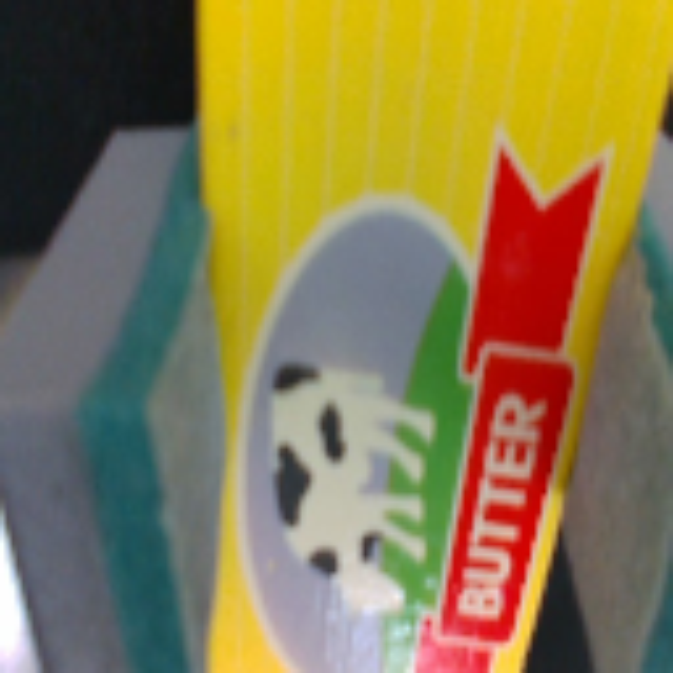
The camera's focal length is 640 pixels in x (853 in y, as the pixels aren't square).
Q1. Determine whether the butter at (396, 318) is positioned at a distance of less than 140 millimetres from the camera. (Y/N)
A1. Y

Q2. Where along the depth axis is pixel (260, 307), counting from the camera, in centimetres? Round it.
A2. It's about 7 centimetres away.

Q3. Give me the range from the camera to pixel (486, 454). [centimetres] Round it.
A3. I'd say 8 centimetres.

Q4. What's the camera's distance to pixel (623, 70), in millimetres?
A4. 62 millimetres or so.

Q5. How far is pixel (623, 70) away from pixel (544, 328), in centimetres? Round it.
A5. It comes to 2 centimetres.

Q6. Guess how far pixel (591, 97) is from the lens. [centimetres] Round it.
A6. That's 6 centimetres.

